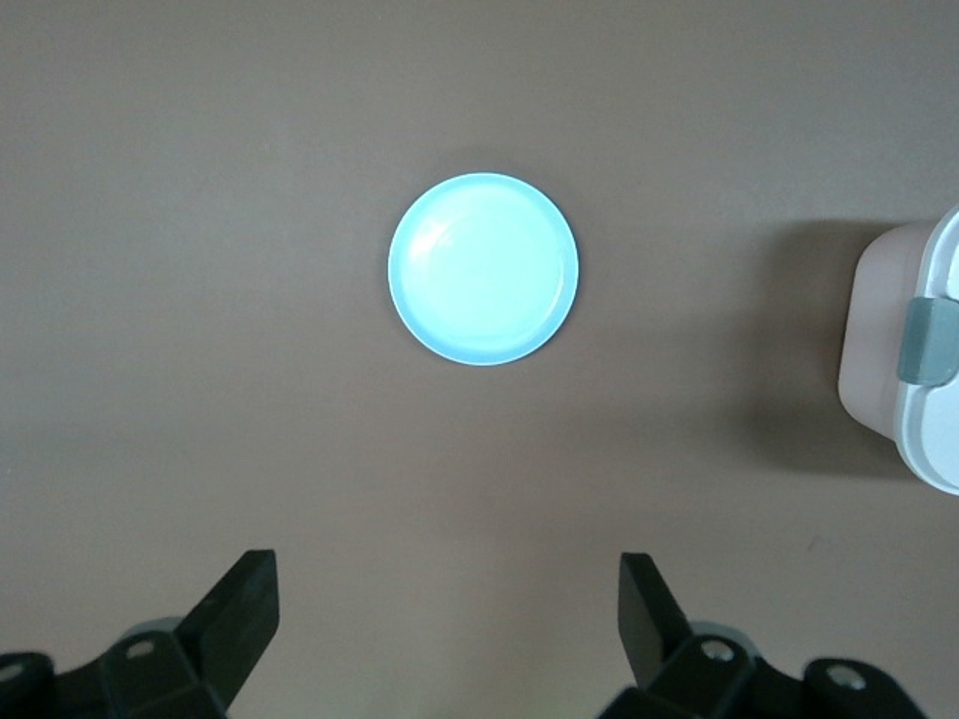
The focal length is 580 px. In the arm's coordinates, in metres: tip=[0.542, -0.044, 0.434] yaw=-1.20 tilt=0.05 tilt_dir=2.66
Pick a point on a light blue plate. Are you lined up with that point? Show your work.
Light blue plate: at (484, 265)
Spot straight below the gripper: (491, 374)
Offset right in the image ≈ -0.004 m
Offset up in the image ≈ 0.110 m
Image right, in the arm's axes = (cos(yaw), sin(yaw)) = (cos(-1.20), sin(-1.20)) = (0.362, -0.932)
Image up, in the arm's axes = (-sin(yaw), cos(yaw)) = (0.932, 0.362)
Move = offset right * image right + offset up * image up = -0.004 * (0.362, -0.932) + 0.110 * (0.932, 0.362) = (0.101, 0.044) m
Target = tip + move = (0.542, -0.044) + (0.101, 0.044) = (0.643, 0.000) m
Distance to move = sqrt(0.101^2 + 0.044^2) = 0.110 m
Lined up (within 0.02 m)? 0.110 >= 0.02, so no
